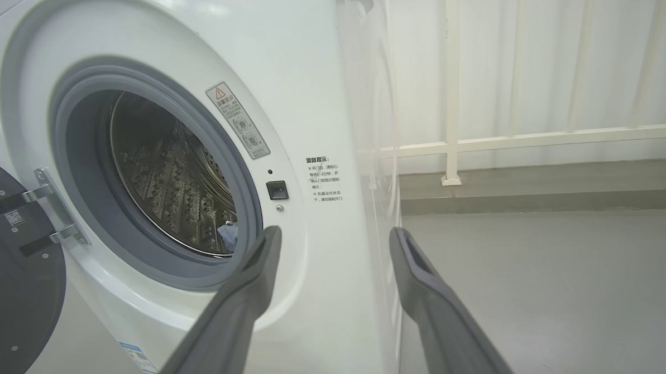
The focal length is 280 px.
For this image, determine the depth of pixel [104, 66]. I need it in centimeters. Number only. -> 30.0
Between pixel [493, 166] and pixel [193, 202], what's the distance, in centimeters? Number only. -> 121.4
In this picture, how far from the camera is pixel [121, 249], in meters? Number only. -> 0.433
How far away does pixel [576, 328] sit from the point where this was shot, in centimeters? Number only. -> 56.5
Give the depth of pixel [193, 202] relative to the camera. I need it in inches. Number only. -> 28.4
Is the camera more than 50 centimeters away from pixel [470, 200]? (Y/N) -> Y.
